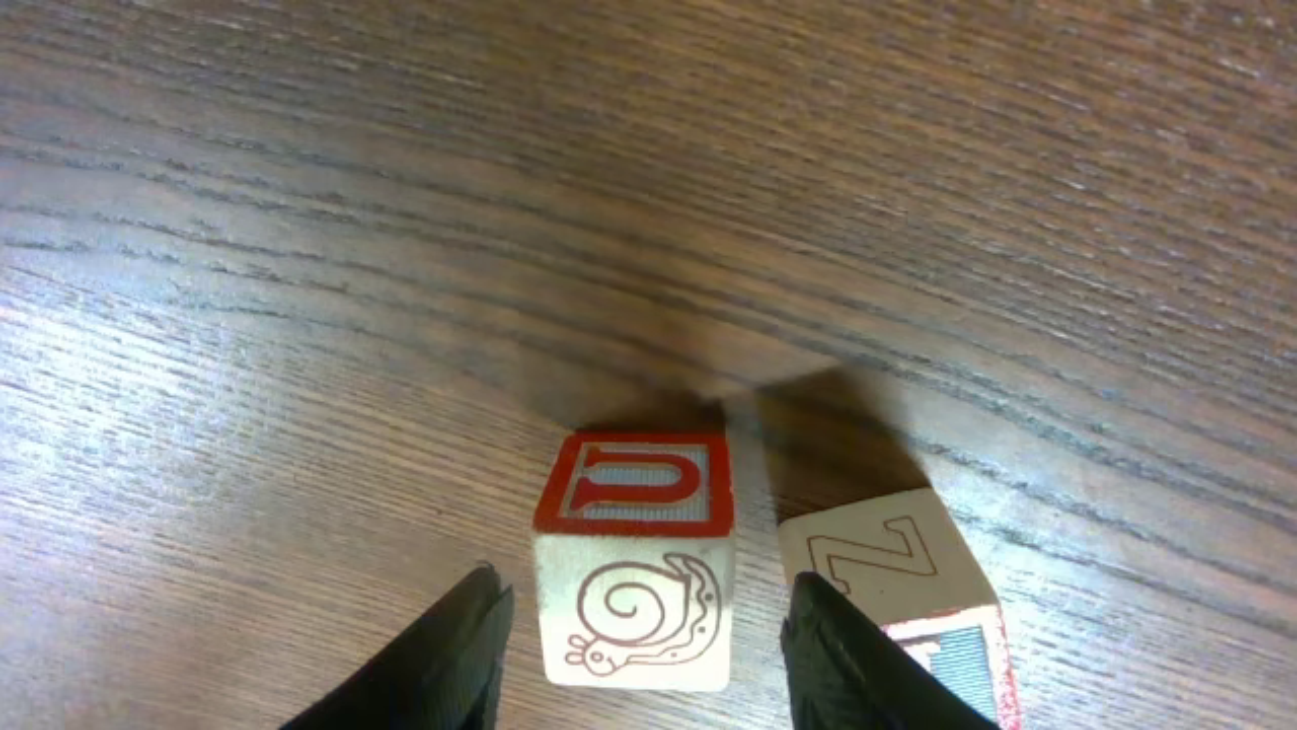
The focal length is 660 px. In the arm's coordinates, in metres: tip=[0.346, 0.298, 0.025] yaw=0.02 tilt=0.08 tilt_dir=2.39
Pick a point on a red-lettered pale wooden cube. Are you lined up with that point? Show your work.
Red-lettered pale wooden cube: at (633, 528)
Where the gripper would land: (641, 604)
Error right in the picture ~ -0.001 m
Error up in the picture ~ 0.011 m
Picture right, in the arm's axes = (cos(yaw), sin(yaw)) = (cos(0.02), sin(0.02)) = (1.000, 0.020)
Picture up, in the arm's axes = (-sin(yaw), cos(yaw)) = (-0.020, 1.000)
Move = error right * picture right + error up * picture up = -0.001 * (1.000, 0.020) + 0.011 * (-0.020, 1.000) = (-0.001, 0.011) m
Target = tip + move = (0.346, 0.298) + (-0.001, 0.011) = (0.345, 0.309) m
Length of the move = sqrt((-0.001)**2 + 0.011**2) = 0.011 m
Lined up (within 0.02 m)? 0.011 < 0.02, so yes
